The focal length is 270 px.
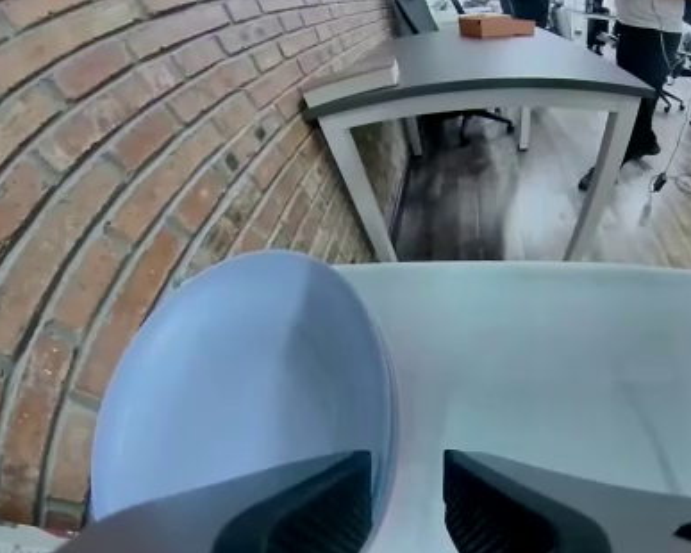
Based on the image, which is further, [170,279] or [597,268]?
[170,279]

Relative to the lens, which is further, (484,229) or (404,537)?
(484,229)

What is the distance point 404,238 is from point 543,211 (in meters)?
0.81

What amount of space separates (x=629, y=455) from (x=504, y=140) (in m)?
2.38

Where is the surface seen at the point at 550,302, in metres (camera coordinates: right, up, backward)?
(0.144, -0.014, -0.156)

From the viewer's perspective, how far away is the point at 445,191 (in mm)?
1647

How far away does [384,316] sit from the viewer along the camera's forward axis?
8.07 inches

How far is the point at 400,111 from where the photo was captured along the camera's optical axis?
0.65 meters

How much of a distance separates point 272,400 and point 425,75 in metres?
0.79

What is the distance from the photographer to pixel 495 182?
1.55 m

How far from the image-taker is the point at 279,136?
2.095 ft

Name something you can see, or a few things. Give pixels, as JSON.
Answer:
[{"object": "brick wall", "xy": [54, 138]}]

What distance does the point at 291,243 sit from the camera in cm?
68.1

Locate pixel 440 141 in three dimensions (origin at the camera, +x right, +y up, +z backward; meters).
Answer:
(0.730, 1.142, -2.090)

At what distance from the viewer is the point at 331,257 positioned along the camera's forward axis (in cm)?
85.9

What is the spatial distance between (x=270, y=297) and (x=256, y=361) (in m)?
0.04

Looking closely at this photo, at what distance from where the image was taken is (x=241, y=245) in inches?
21.09

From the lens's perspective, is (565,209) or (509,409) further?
(565,209)
